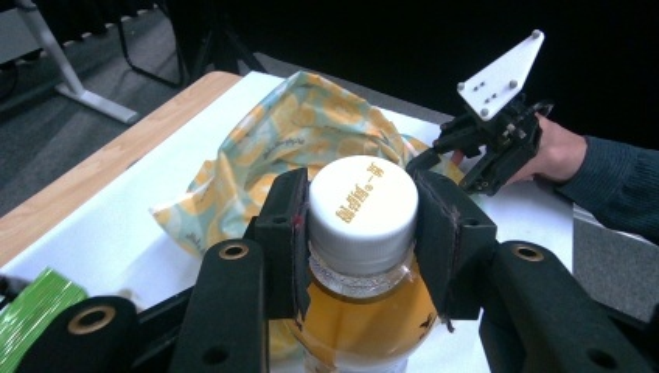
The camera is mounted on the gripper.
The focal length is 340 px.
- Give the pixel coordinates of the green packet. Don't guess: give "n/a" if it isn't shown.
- 31,311
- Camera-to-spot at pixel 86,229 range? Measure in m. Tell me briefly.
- It's about 0.358 metres away.
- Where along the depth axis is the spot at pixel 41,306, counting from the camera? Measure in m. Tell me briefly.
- Roughly 0.173 metres from the viewpoint.
